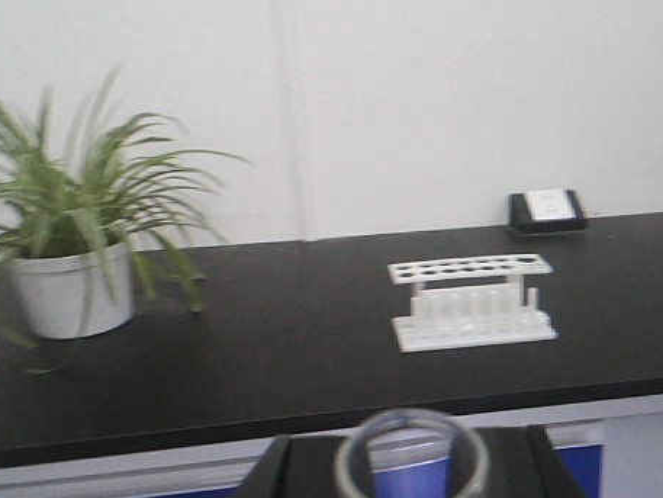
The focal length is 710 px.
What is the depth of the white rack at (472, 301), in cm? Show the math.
Actual size ~ 12.9 cm
Edge pixels: (469, 257), (476, 345)
Size in pixels = sqrt((476 - 469)**2 + (345 - 257)**2) = 88 px
Depth = focal length * actual size / size in pixels = 710 * 12.9 / 88 = 104.1 cm
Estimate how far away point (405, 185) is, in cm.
148.6
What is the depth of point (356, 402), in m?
0.840
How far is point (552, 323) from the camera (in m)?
1.040
